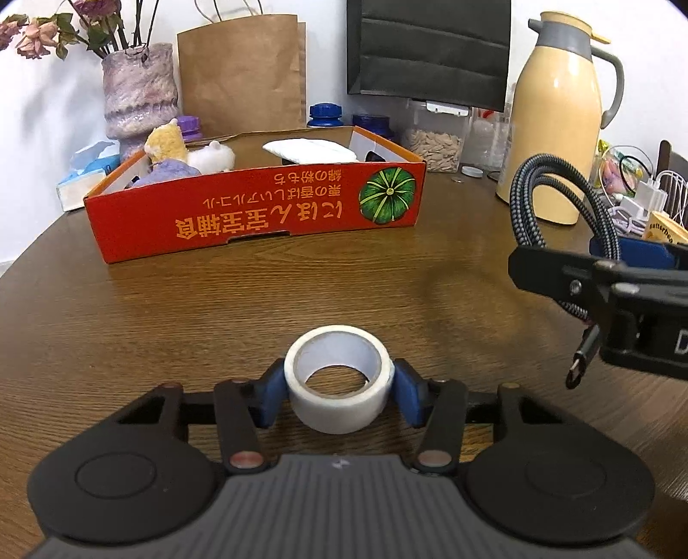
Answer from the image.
closest between the red cardboard box near x=263, y=197 and the yellow plush toy near x=166, y=142 - The red cardboard box.
width across the white tape roll near x=326, y=346 - 4.5 centimeters.
3D dist the mottled purple vase near x=139, y=86 to the red cardboard box near x=263, y=197 - 32.6 centimeters.
the white tape roll near x=326, y=346 camera range - 15.9 centimeters.
